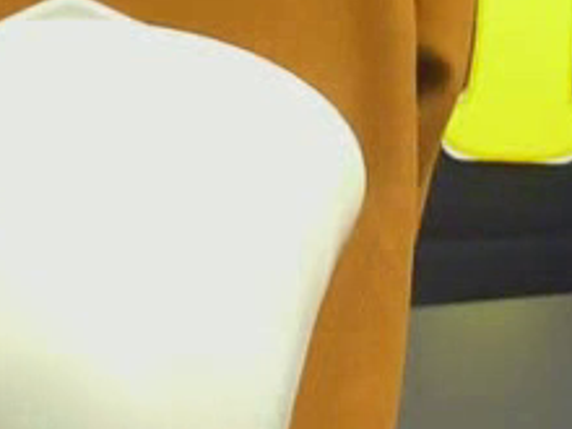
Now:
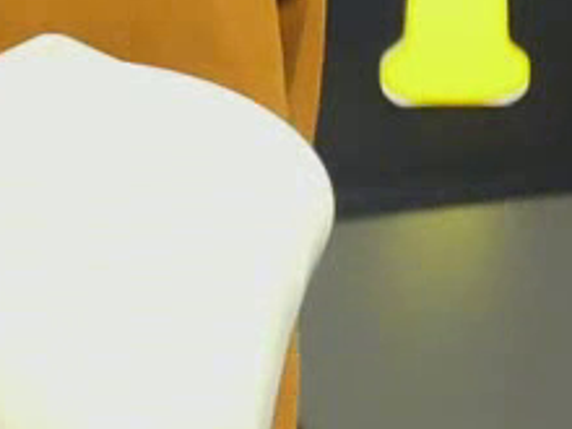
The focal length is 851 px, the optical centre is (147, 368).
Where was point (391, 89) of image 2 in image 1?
[451, 143]
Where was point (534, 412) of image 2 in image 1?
out of view
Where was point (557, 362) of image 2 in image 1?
out of view
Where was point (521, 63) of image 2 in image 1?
out of view
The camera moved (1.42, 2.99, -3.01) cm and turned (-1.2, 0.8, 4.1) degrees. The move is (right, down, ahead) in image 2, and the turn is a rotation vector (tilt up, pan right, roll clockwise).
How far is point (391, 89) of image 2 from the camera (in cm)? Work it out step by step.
Same point in image 1: (451, 143)
Lens distortion: too large to triangulate
Depth: about 71.9 cm
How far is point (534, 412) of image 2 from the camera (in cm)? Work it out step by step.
Same point in image 1: out of view, so can't triangulate
Depth: about 24.8 cm
